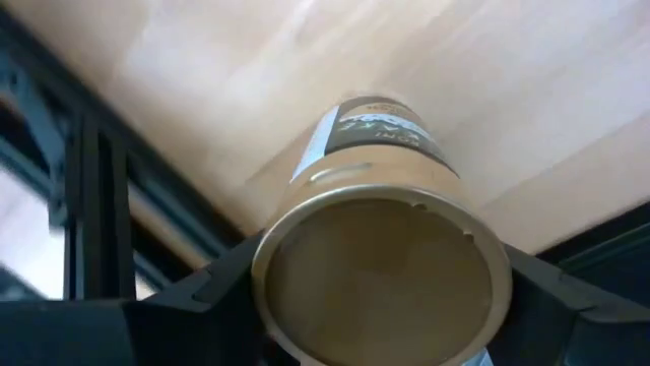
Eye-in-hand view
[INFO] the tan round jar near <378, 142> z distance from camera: 8.5cm.
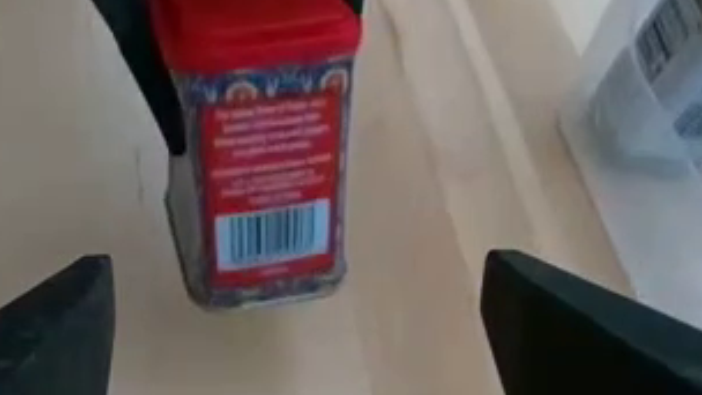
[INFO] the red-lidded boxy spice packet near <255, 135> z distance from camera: 17.5cm.
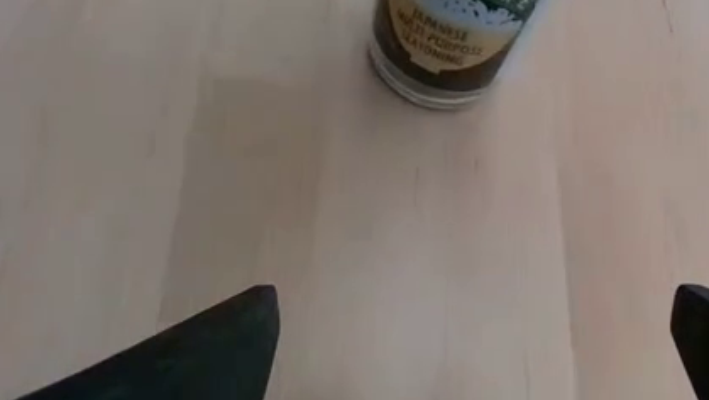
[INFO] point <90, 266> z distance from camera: 18.7cm.
